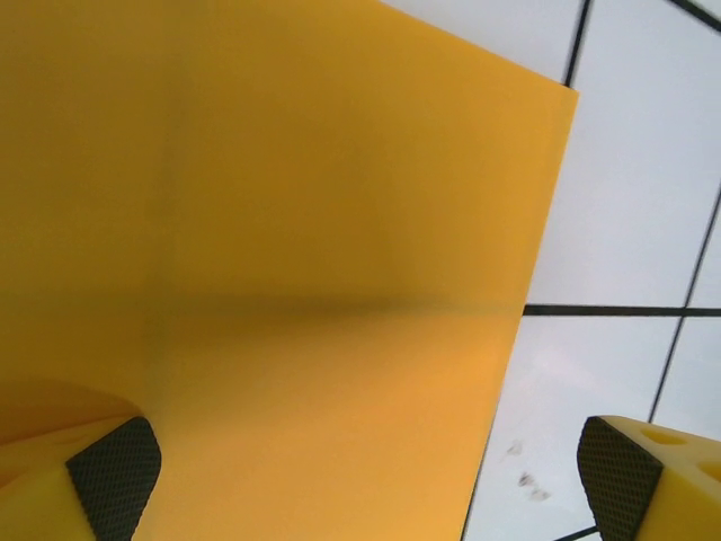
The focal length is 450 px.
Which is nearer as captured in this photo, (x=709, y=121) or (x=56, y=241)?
(x=56, y=241)

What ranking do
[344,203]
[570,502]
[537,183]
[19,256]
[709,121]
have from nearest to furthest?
1. [19,256]
2. [344,203]
3. [537,183]
4. [709,121]
5. [570,502]

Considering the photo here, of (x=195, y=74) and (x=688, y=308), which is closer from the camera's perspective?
(x=195, y=74)

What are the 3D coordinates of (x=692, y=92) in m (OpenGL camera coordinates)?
(0.113, 0.061, -0.149)

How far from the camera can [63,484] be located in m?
0.067

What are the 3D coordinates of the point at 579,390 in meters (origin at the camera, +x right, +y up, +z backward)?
(0.080, -0.043, -0.161)

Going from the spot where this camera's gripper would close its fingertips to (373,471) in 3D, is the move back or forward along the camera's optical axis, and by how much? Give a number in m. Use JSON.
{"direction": "forward", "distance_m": 0.030}

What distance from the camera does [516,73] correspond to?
0.112 meters

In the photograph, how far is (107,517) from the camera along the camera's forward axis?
3.06 inches

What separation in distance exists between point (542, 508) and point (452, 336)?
0.315 feet

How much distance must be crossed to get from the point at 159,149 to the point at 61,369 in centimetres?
4.4

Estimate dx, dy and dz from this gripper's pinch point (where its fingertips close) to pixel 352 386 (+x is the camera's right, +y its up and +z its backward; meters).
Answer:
(-0.003, 0.006, -0.019)

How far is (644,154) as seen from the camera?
14.5 centimetres

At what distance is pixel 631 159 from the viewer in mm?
143

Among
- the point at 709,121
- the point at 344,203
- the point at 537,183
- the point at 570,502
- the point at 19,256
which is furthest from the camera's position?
the point at 570,502

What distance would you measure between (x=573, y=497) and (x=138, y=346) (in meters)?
0.176

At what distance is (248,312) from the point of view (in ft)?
0.313

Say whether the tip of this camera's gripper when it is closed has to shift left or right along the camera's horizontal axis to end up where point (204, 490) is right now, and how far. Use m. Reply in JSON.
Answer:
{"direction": "left", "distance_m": 0.037}

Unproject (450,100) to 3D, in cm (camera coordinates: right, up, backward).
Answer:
(2.2, 4.1, -10.6)

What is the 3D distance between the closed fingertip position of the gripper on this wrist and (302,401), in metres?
0.020

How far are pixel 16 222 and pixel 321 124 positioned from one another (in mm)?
58

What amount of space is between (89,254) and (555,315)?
13.0cm

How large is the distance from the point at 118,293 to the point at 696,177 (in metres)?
0.191

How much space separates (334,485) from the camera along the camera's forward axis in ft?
0.388

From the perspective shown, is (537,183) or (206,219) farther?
(537,183)

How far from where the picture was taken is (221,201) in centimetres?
8.7

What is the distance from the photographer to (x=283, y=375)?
0.103m
